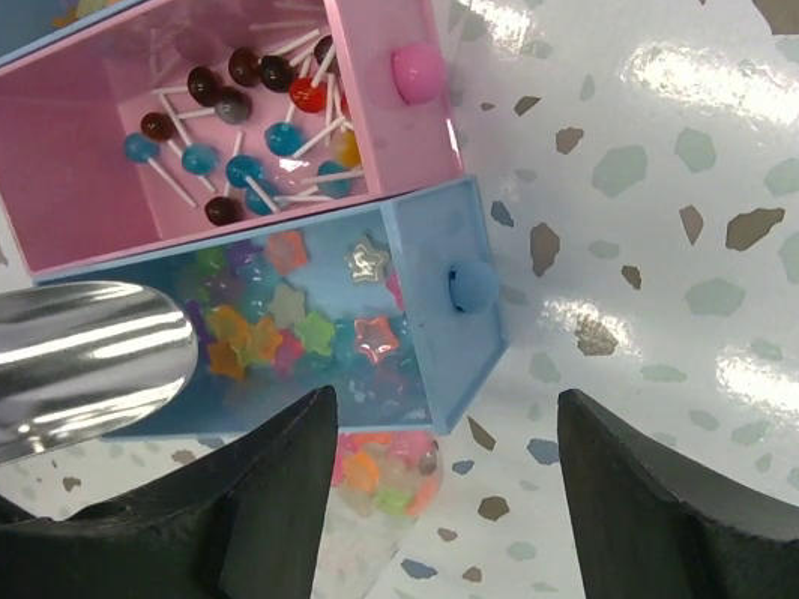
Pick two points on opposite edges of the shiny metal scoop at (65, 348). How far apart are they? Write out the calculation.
True span ≈ 6.0 cm
Edge pixels: (54, 286), (83, 439)
Span in pixels = √((83 − 54)² + (439 − 286)²) = 156 px
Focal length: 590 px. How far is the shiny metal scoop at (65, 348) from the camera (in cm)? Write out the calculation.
Distance from the camera = focal length × true span / span in pixels = 590 × 6.0 / 156 = 22.7 cm
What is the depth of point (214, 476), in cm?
8.9
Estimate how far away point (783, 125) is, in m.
0.19
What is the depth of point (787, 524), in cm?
6.5
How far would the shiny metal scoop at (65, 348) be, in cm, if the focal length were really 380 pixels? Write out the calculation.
Distance from the camera = focal length × true span / span in pixels = 380 × 6.0 / 156 = 14.6 cm
